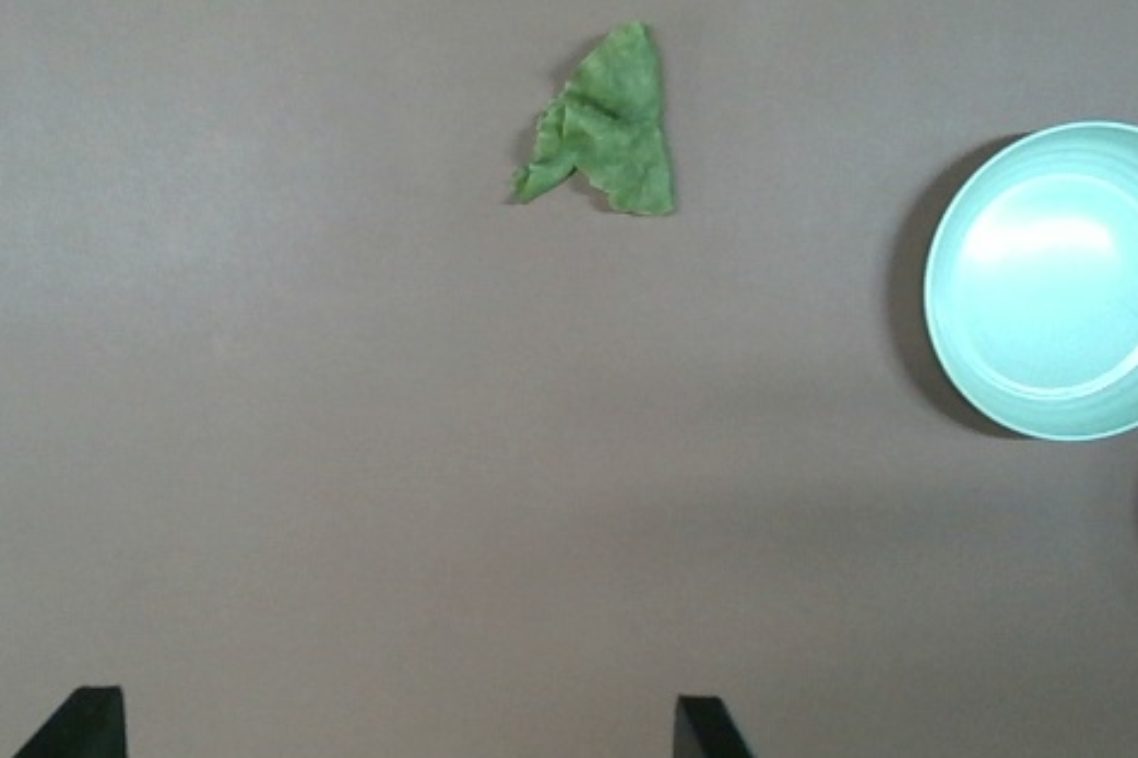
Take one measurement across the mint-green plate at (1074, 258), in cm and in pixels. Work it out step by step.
True size ~ 19.8 cm
Edge pixels: (1073, 123), (1073, 439)
Apparent size = 439 - 123 = 316 px
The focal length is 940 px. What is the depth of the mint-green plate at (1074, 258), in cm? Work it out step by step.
Distance = focal length * true size / apparent size = 940 * 19.8 / 316 = 58.9 cm
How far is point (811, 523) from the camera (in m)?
0.62
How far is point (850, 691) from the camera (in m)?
0.64
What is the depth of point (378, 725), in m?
0.64
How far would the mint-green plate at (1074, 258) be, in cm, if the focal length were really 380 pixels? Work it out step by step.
Distance = focal length * true size / apparent size = 380 * 19.8 / 316 = 23.8 cm
